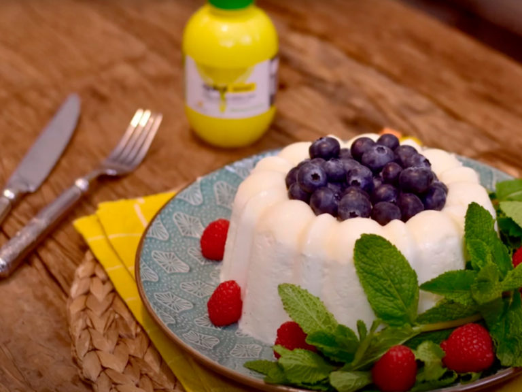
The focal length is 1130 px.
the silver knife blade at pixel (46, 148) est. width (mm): 22
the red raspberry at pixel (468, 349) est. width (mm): 26
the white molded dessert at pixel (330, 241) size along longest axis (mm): 161
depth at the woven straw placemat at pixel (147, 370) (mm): 642
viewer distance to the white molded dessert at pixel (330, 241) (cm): 64.4
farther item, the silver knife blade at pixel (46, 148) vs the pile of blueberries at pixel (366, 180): silver knife blade
